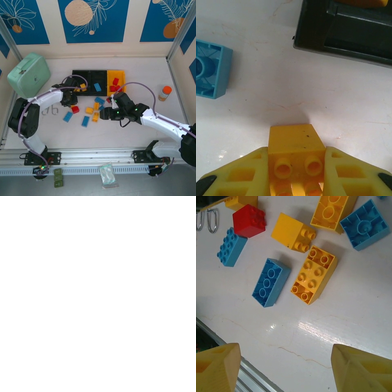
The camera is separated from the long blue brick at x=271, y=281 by 8.7 inches.
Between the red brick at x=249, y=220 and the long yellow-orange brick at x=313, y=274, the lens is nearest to the long yellow-orange brick.
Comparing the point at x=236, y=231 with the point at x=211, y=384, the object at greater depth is the point at x=236, y=231.
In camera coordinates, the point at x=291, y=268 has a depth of 8.9 inches.
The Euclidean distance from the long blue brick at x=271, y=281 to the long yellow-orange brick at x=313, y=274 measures 2.5 inches.
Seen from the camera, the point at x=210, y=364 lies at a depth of 2.6 inches.
